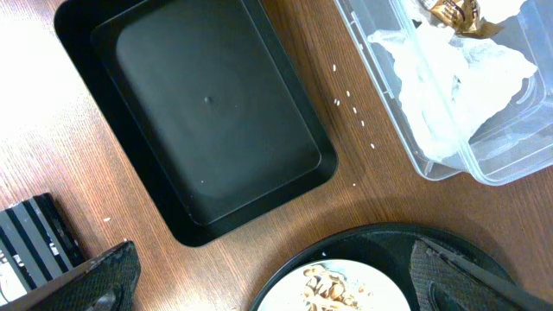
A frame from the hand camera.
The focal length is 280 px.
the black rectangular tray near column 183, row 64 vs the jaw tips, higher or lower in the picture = higher
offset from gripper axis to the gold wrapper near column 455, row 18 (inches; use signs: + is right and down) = 7, -3
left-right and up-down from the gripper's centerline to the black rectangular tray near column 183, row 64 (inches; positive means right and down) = -4, -1
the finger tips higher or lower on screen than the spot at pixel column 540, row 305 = higher
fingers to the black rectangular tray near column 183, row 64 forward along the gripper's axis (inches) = 10
